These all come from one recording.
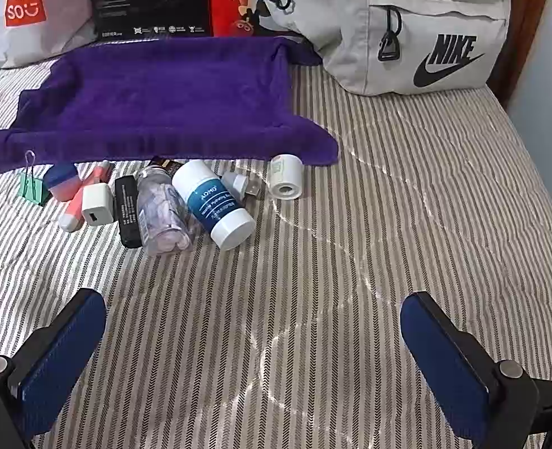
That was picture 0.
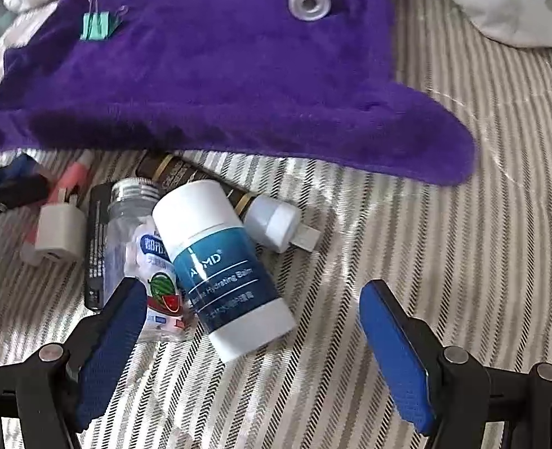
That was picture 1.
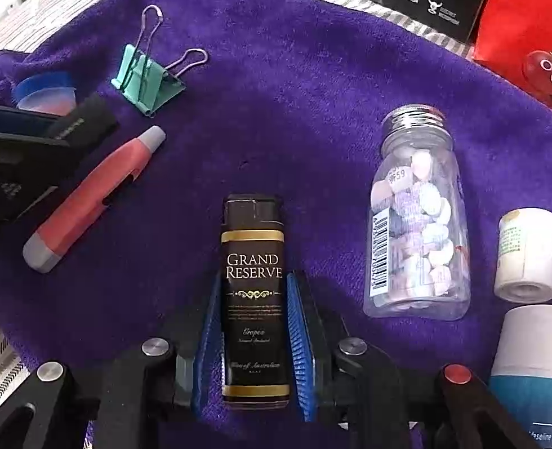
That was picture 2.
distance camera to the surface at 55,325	12.2cm
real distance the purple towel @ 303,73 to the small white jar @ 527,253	14.0cm
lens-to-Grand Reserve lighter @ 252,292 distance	11.9cm
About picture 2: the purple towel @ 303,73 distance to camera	17.2cm
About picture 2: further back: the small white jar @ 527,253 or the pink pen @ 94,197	the pink pen
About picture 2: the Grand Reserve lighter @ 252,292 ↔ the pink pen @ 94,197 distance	8.1cm
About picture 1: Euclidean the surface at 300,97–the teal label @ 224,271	11.7cm
